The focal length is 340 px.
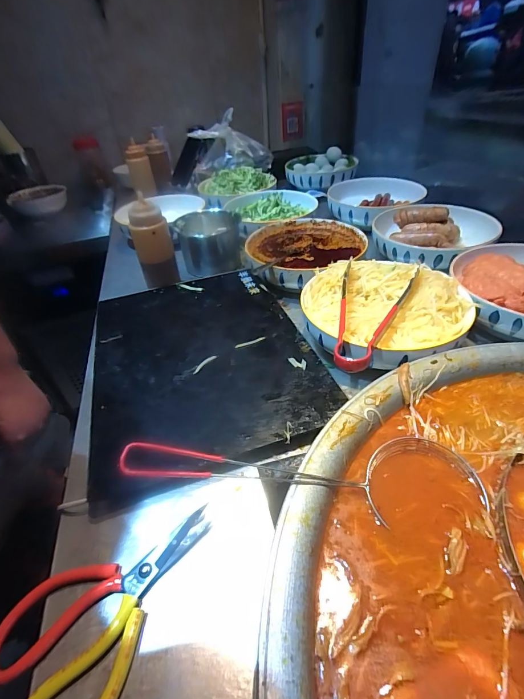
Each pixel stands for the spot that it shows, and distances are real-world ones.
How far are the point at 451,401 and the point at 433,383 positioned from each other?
25mm

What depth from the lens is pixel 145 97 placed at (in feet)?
3.925

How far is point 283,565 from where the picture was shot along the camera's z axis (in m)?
0.248

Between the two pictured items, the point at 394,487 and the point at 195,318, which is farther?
the point at 195,318

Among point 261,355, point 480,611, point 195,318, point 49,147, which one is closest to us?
point 480,611

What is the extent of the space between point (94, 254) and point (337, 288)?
0.749m

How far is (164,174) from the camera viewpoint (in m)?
1.142

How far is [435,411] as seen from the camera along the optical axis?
0.367 meters

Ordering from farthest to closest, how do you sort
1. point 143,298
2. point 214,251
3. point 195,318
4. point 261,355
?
point 214,251 > point 143,298 > point 195,318 > point 261,355

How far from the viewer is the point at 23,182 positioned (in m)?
1.176

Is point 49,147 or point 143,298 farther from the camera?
point 49,147

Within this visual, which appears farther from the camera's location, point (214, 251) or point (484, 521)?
point (214, 251)

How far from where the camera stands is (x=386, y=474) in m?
0.315

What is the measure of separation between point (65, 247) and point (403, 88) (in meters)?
1.132

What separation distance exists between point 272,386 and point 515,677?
30.0cm

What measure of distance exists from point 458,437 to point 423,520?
0.325 ft

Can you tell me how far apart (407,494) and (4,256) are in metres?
1.108

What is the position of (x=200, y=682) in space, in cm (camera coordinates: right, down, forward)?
(-4.5, 24.2, 24.2)

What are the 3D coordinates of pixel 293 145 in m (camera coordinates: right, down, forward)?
(0.114, -0.757, 1.255)

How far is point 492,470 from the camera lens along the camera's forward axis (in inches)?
12.29

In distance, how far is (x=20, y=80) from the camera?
115.4cm

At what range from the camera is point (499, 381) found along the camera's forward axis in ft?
1.283

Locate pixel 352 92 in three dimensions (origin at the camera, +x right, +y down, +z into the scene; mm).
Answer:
(276, -792, 1047)
